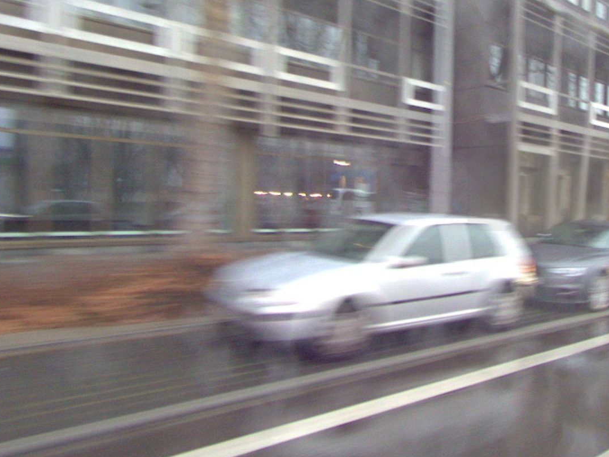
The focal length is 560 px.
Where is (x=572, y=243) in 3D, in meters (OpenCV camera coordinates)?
(4.53, 0.24, 8.96)

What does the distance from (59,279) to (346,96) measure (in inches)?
464

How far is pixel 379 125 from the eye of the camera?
17256 mm

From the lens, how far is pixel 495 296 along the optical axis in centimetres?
681

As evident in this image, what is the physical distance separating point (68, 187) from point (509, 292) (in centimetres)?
2295

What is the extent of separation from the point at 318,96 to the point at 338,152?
13.6 ft

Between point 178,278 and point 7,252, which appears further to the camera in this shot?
point 7,252

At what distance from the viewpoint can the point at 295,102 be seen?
1549cm

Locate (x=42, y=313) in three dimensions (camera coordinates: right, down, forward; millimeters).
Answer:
(-2927, 914, 6878)

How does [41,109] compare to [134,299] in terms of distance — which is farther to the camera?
[41,109]

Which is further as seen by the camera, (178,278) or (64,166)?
(64,166)

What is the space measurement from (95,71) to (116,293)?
277 inches

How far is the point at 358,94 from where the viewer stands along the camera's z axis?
707 inches

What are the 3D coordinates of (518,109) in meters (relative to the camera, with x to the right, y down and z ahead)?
(6.85, -3.64, 17.04)

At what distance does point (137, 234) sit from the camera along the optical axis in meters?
14.5

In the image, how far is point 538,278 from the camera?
27.8ft

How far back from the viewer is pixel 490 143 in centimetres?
1810

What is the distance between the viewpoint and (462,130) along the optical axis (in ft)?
61.1

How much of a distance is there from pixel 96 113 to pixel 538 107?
13.3 metres

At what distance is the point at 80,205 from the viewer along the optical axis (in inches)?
1031

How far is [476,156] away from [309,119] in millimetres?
5787

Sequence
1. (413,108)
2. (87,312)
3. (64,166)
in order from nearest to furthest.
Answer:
1. (87,312)
2. (413,108)
3. (64,166)

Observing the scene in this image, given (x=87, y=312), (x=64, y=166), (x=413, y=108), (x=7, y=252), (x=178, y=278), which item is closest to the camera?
(x=87, y=312)
